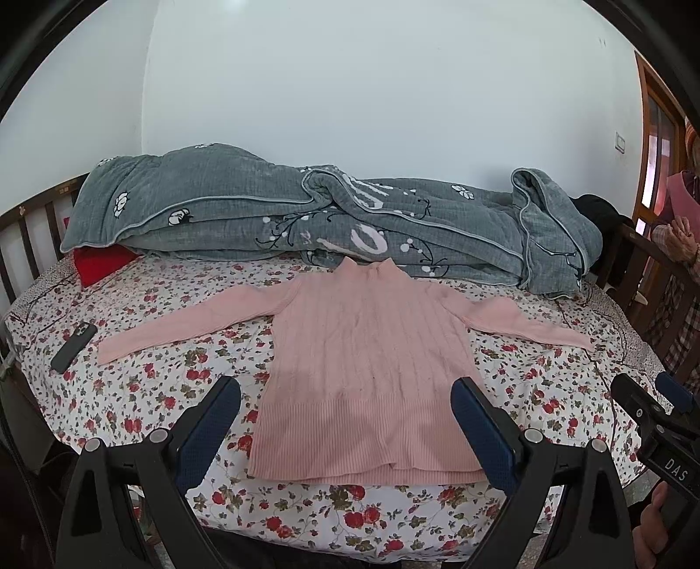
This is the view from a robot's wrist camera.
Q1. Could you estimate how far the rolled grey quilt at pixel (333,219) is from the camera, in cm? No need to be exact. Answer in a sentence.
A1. Looking through the camera, the rolled grey quilt at pixel (333,219) is about 65 cm away.

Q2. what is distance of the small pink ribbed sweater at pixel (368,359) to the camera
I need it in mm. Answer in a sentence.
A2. Relative to the camera, the small pink ribbed sweater at pixel (368,359) sits at a depth of 406 mm.

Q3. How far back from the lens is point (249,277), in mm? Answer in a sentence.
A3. Point (249,277) is at a depth of 632 mm.

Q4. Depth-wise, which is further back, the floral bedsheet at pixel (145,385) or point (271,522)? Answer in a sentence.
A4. Of the floral bedsheet at pixel (145,385) and point (271,522), the more remote from the camera is the floral bedsheet at pixel (145,385).

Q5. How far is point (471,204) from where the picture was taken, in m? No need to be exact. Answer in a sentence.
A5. Along the camera's viewing axis, point (471,204) is 0.74 m out.

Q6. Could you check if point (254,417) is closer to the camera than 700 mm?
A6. yes

